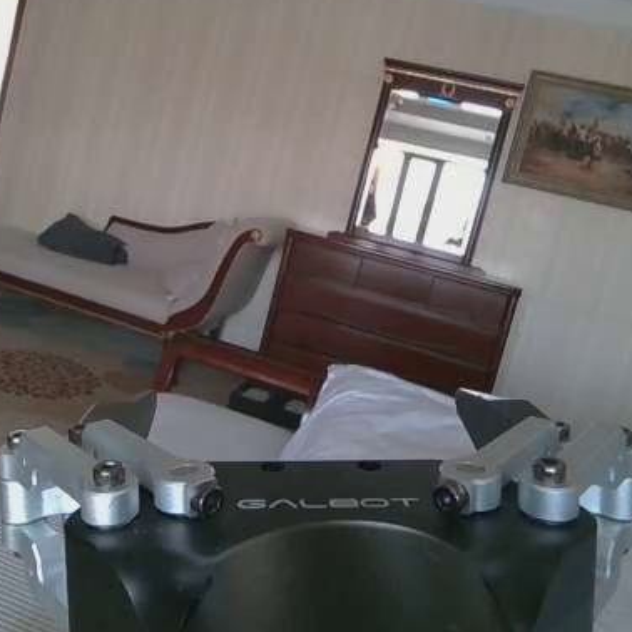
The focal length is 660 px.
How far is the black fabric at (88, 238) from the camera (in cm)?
365.0
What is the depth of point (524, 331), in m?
3.498
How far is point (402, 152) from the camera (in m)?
3.589
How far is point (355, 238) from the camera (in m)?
3.613
